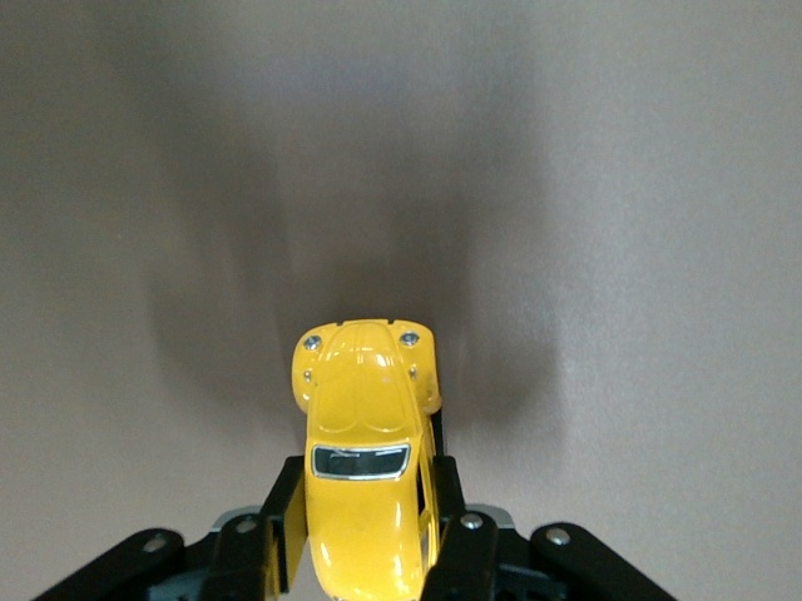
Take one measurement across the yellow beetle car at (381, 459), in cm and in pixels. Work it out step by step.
Actual size ≈ 3.7 cm
Edge pixels: (305, 468), (433, 454)
Size in pixels = √((433 - 305)² + (468 - 454)²) = 129 px
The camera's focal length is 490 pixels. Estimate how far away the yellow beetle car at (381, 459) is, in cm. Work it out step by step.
Distance from the camera = focal length × actual size / size in pixels = 490 × 3.7 / 129 = 14.1 cm
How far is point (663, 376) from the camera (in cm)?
15.7
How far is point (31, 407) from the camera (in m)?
0.183
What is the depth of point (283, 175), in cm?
15.8
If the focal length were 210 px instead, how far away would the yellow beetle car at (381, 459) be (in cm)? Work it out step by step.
Distance from the camera = focal length × actual size / size in pixels = 210 × 3.7 / 129 = 6.0 cm
